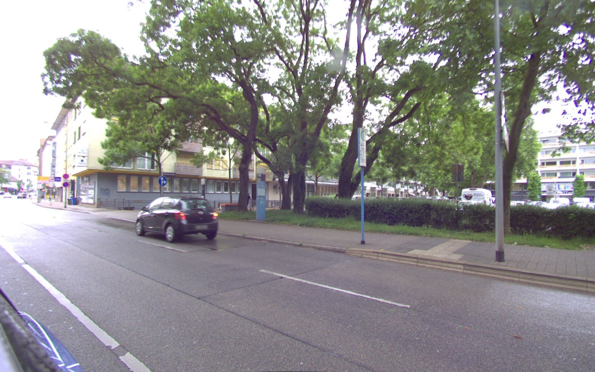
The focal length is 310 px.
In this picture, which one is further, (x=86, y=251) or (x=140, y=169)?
(x=140, y=169)

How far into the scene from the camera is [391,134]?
1994cm

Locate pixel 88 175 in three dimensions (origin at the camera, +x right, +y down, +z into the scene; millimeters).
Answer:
(-23449, -1036, 35405)

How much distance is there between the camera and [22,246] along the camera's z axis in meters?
8.70

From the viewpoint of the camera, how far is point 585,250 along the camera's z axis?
771 cm

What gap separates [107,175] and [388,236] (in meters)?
31.9

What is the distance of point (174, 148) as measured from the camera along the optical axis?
26.2m

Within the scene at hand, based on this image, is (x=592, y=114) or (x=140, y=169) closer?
(x=592, y=114)

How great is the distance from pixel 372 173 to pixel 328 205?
8156mm

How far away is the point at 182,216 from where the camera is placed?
9.56 meters

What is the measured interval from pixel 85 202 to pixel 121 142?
19.2 metres

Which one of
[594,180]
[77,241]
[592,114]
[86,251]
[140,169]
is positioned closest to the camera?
[86,251]

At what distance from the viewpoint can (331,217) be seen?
1669cm

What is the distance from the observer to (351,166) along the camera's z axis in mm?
21141

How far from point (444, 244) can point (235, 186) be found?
130 feet

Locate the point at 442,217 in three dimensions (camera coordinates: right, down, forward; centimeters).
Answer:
(653, 138, 1351)

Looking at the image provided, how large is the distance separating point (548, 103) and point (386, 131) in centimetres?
807

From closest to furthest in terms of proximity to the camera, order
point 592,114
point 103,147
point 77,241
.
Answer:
point 77,241
point 592,114
point 103,147

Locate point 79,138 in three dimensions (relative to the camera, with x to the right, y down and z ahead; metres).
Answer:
(-23.90, -5.03, 34.65)

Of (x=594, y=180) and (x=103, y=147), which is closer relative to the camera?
(x=103, y=147)

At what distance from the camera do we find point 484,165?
5107cm

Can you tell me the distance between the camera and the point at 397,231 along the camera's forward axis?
37.2 feet

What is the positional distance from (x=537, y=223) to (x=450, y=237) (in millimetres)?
3829
